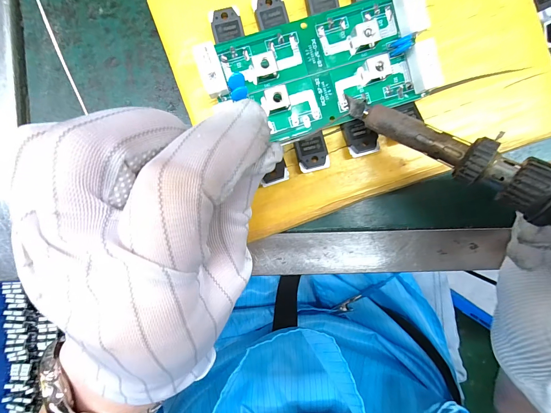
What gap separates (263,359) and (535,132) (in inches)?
9.92

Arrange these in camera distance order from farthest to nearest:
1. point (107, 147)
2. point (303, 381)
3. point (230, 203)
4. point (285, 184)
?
1. point (303, 381)
2. point (285, 184)
3. point (230, 203)
4. point (107, 147)

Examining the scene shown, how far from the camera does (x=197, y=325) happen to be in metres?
0.095

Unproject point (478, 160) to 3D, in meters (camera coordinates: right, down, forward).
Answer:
(0.077, -0.017, 0.109)

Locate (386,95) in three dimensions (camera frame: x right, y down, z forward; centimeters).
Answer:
(5.6, -5.7, 14.4)

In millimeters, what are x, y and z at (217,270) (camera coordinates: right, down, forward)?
(-23, 25, 110)

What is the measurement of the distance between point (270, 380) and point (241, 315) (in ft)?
0.278

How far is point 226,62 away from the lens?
135 millimetres

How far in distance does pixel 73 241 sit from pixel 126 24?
0.141 meters

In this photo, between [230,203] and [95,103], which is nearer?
[230,203]

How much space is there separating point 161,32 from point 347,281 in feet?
0.959

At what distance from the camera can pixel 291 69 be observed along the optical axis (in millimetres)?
138

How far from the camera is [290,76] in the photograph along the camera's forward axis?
13.9 centimetres

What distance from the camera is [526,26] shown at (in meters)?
0.157

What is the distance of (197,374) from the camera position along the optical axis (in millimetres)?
142

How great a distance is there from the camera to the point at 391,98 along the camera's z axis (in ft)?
0.474

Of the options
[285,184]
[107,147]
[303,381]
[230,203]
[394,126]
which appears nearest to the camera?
[107,147]

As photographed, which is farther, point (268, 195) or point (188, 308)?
point (268, 195)

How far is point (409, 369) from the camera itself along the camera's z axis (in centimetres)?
30.9

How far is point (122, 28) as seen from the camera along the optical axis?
0.502 ft

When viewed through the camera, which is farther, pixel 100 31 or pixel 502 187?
pixel 100 31

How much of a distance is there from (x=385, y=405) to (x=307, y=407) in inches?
3.18
